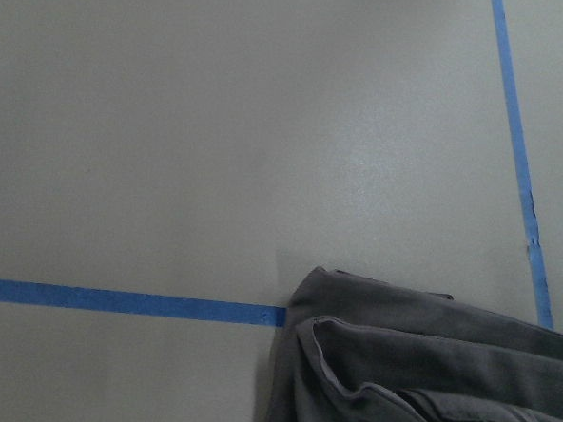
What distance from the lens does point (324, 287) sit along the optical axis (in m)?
0.230

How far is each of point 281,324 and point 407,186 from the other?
11.6 cm

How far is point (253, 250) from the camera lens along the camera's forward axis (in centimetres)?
23.5

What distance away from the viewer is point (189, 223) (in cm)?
23.2

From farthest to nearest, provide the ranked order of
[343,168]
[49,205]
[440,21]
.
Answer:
[440,21], [343,168], [49,205]

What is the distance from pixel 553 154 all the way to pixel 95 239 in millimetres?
299

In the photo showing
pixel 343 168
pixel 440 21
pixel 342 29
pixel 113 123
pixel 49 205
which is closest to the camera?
pixel 49 205

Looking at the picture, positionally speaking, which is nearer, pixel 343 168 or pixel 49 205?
pixel 49 205

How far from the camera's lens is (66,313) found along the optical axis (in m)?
0.204

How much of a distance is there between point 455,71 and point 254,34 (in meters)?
0.142

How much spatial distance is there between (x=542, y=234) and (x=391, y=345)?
0.136 m

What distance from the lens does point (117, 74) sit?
253 mm

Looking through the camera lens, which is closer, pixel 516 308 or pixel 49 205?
pixel 49 205

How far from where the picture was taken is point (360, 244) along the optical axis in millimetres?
250

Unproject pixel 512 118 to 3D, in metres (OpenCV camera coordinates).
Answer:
(0.160, -0.064, 0.310)

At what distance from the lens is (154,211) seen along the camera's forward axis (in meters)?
0.230

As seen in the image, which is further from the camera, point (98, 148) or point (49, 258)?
point (98, 148)

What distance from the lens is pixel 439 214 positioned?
0.270 meters

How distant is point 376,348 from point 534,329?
0.325ft

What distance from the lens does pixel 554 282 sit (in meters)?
0.272

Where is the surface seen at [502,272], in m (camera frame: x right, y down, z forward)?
(0.132, 0.037, 0.266)

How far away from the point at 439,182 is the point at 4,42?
26.6 centimetres

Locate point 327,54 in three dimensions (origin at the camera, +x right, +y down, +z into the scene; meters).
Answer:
(0.030, -0.102, 0.292)
